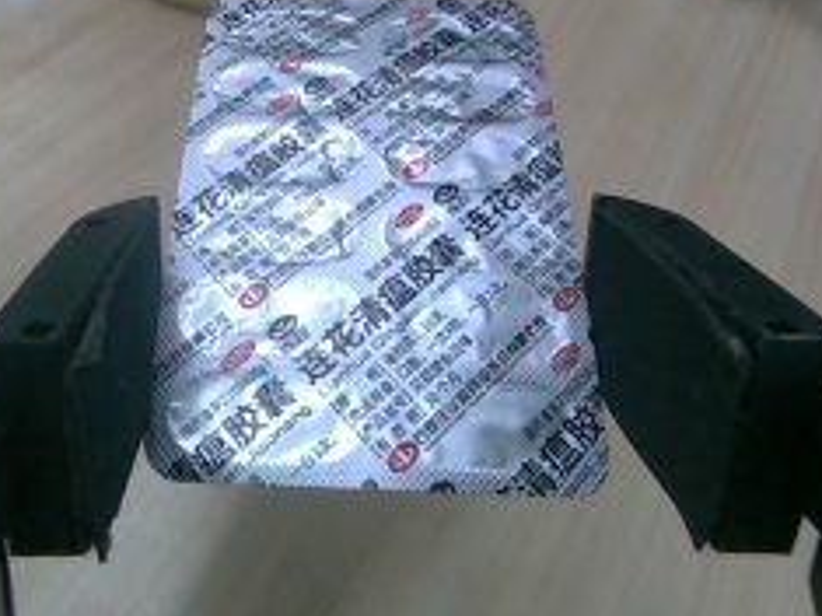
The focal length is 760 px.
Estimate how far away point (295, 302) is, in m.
0.10
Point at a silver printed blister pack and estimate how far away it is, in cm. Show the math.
Position in the image: (376, 351)
Edges: (172, 234), (574, 247)
Apparent size = sqrt((574 - 172)**2 + (247 - 234)**2) = 402 px
Real size ~ 5.3 cm
Depth = focal length * real size / apparent size = 760 * 5.3 / 402 = 10.0 cm
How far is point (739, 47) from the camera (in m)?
0.27
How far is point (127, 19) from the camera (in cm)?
25.0
